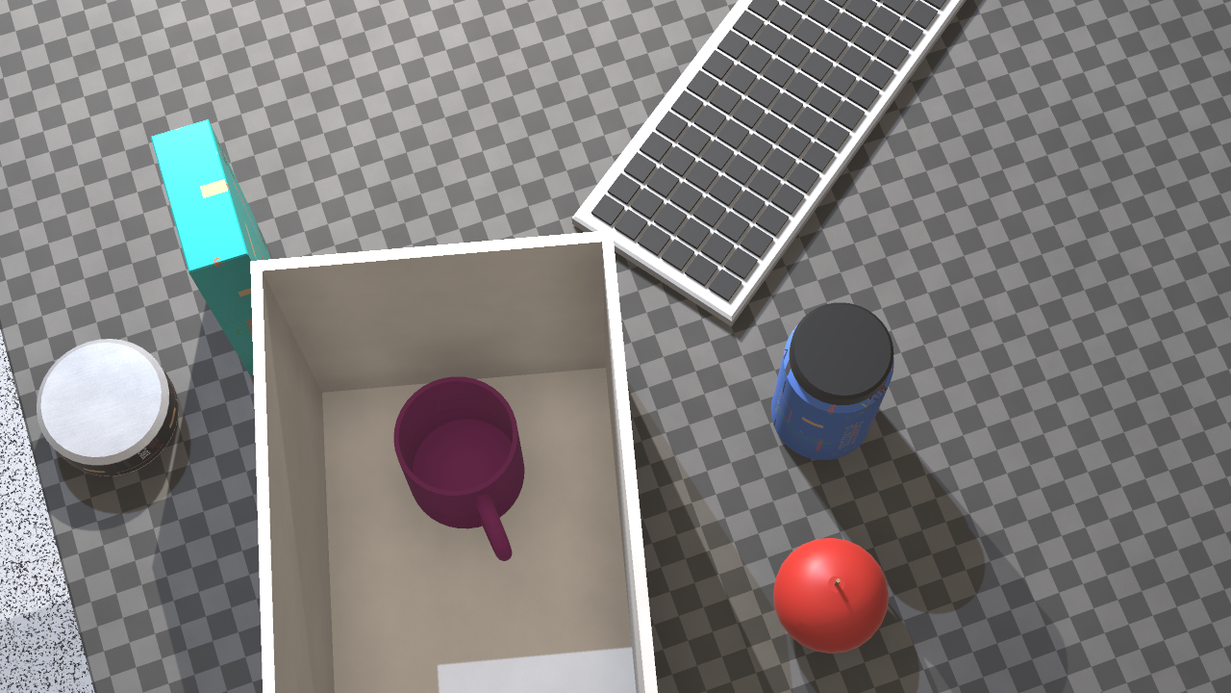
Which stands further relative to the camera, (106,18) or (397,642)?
(106,18)

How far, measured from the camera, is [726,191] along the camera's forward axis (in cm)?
126.5

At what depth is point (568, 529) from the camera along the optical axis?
1.203 m

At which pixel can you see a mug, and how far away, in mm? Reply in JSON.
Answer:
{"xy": [462, 454], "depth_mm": 1215}

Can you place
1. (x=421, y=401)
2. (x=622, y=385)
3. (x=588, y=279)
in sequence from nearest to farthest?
(x=622, y=385) < (x=588, y=279) < (x=421, y=401)

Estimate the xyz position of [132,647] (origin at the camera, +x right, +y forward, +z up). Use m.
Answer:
(-0.305, 1.182, -0.189)

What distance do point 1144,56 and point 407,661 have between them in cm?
65.8

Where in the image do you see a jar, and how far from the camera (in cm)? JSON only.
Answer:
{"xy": [832, 380], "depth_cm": 110.4}

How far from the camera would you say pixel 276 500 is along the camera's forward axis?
1.010 meters

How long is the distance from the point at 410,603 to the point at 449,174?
299 mm

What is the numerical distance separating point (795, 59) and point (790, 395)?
0.279 meters

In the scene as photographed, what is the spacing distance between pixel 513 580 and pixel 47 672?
1.014 metres

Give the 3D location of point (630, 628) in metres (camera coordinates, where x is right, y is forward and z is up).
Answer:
(0.009, 1.174, -0.176)

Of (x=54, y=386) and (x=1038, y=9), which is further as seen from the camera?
(x=1038, y=9)

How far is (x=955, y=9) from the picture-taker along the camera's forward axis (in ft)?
4.316

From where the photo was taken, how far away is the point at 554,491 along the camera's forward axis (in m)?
1.211

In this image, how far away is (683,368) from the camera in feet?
4.074

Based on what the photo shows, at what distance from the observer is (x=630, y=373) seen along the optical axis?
1.241 m

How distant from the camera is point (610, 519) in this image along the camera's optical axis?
1.205 metres
